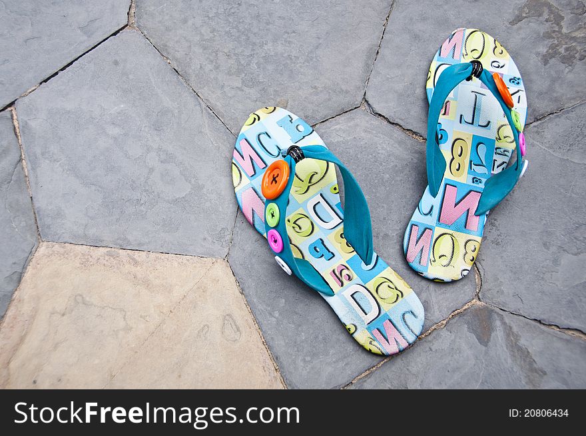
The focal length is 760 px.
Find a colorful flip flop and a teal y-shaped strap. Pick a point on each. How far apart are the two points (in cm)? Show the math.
Colorful flip flop: pixel (467, 153), depth ≈ 76.1 cm
Teal y-shaped strap: pixel (433, 149), depth ≈ 72.5 cm
Offset across the image ≈ 4.0 cm
Depth offset = 76.1 − 72.5 = 3.6 cm
Distance = √(offset across the image² + depth offset²) = √(4.0² + 3.6²) = 5.4 cm
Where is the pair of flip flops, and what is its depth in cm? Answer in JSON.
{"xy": [440, 215], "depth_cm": 73.4}
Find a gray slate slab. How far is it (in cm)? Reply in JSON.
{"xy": [300, 305], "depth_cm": 71.5}
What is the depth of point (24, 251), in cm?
72.2
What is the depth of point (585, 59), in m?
0.801
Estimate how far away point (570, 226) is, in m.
0.739
